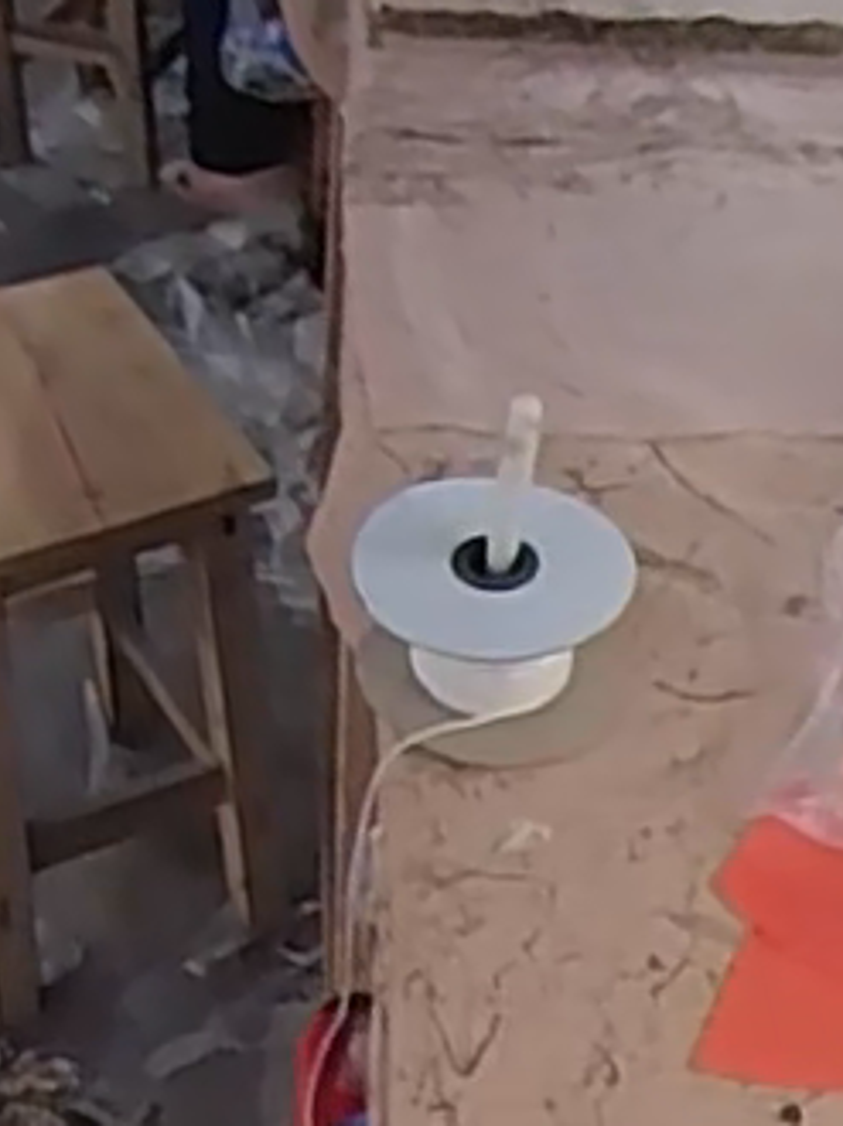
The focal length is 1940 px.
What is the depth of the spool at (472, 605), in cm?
66.7
